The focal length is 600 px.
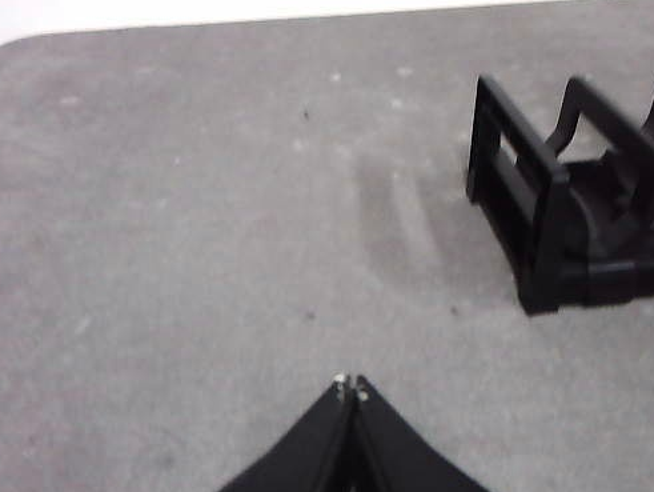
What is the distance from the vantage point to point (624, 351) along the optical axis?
0.27m

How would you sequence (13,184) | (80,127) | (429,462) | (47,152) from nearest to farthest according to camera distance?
(429,462) → (13,184) → (47,152) → (80,127)

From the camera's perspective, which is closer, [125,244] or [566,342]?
[566,342]

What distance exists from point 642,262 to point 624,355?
52mm

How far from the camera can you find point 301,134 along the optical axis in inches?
18.70

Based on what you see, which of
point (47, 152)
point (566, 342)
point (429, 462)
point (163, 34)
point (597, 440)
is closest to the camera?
point (429, 462)

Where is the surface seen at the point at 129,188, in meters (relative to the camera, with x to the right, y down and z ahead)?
(-0.133, -0.039, 0.419)

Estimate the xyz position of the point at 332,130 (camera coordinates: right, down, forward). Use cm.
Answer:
(0.4, -9.1, 47.9)

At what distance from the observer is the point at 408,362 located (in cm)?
27.7

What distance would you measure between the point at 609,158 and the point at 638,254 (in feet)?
0.32

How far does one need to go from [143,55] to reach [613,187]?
48.4 centimetres

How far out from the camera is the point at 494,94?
33.1 cm

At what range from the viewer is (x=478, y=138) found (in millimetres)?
364

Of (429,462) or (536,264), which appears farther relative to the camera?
(536,264)

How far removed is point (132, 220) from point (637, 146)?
28.8 cm

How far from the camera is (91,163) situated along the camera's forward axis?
0.45m

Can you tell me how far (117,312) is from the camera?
0.32 meters

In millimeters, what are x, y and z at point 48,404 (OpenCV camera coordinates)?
(-122, 70, 269)

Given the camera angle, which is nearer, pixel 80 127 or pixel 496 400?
pixel 496 400

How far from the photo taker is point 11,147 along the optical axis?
481 mm

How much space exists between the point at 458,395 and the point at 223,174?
0.796 ft

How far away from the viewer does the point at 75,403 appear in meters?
0.27

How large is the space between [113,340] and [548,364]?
8.14 inches
